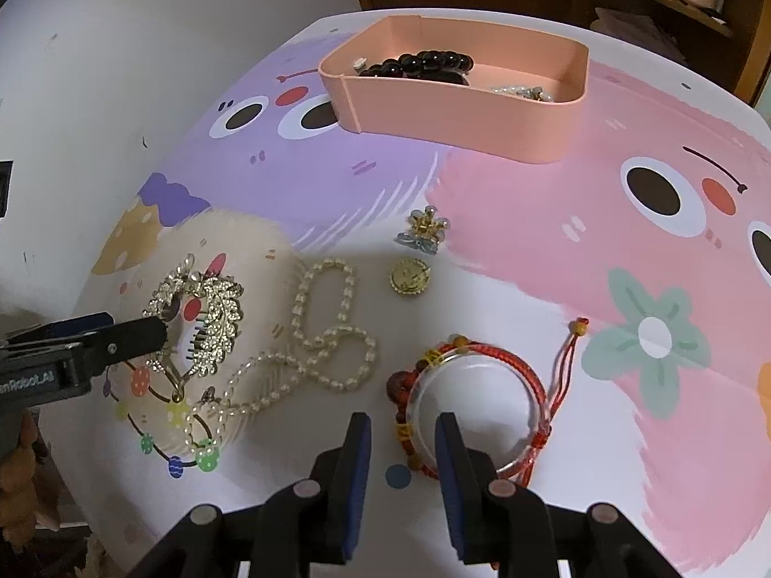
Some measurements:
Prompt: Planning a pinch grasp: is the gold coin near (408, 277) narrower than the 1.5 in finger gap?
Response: Yes.

